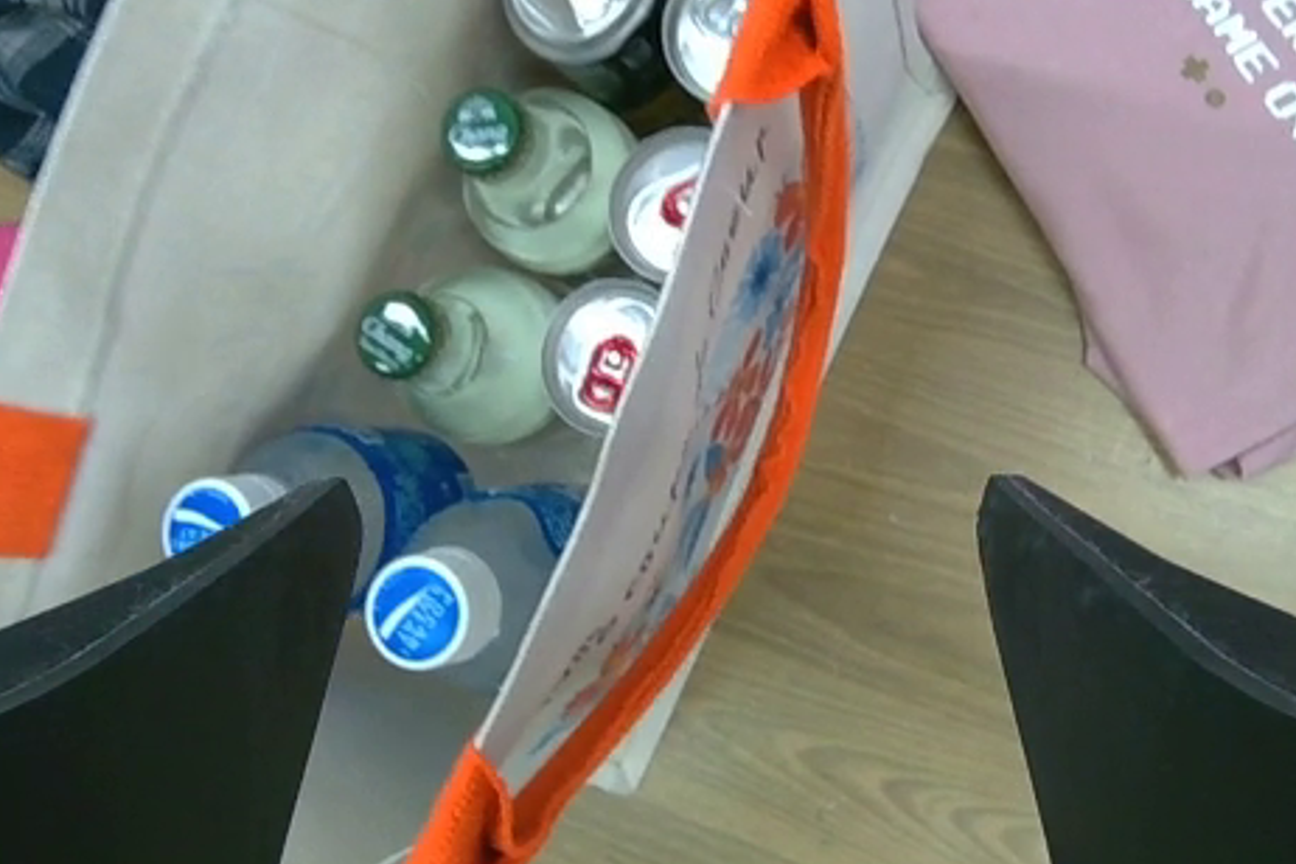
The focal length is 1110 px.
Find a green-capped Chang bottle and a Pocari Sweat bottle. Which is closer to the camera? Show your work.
Green-capped Chang bottle: at (458, 343), depth ≈ 34.8 cm
Pocari Sweat bottle: at (447, 610), depth ≈ 28.3 cm
Compare the depths: 28.3 < 34.8
Closer to the camera: Pocari Sweat bottle
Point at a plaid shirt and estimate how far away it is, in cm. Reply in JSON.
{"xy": [15, 1], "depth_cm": 52.9}
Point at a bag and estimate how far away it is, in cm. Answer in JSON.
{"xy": [245, 175], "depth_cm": 31.1}
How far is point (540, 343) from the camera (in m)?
0.382
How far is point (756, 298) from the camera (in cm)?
28.9
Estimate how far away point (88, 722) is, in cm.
8.6
